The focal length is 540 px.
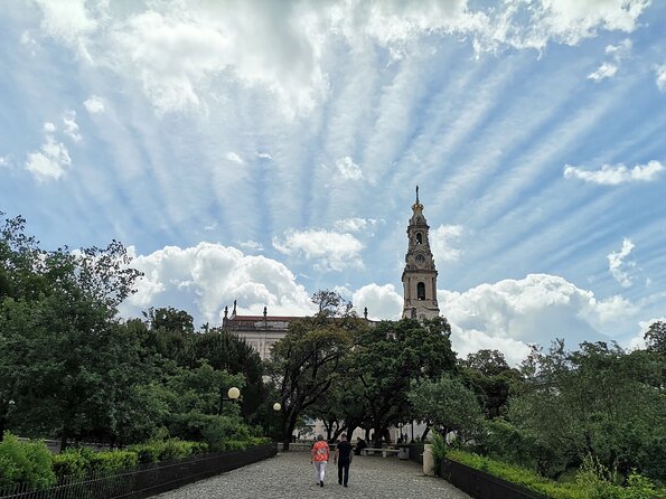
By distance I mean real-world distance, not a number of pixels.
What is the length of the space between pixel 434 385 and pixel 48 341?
70.9 feet

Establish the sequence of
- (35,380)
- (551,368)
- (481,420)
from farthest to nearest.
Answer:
(481,420)
(551,368)
(35,380)

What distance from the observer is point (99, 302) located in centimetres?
1414

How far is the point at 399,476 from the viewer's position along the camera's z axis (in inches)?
840

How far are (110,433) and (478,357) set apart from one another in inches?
2134

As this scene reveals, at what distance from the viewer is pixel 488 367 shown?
62.3 metres

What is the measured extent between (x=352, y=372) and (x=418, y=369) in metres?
5.15

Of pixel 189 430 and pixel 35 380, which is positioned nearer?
pixel 35 380

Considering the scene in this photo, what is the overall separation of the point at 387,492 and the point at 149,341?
75.0ft

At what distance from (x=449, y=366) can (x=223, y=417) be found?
22479 millimetres

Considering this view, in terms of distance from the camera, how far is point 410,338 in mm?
38274

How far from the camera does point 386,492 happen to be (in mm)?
15400

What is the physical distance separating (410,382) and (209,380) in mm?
17113

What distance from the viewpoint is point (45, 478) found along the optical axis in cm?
808

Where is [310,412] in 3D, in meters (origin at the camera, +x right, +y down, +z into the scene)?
(-2.04, 14.98, 49.51)

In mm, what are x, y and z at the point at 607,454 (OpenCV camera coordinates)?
(7213, 5406, 14019)

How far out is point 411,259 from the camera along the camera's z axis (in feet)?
247

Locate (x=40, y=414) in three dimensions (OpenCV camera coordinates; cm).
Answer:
(-700, 396, 1304)

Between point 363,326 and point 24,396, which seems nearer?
point 24,396

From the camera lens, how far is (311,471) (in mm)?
22361

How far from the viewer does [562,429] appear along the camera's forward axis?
1465cm

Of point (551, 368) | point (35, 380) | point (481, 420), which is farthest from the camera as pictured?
point (481, 420)

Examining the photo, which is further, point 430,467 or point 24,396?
point 430,467
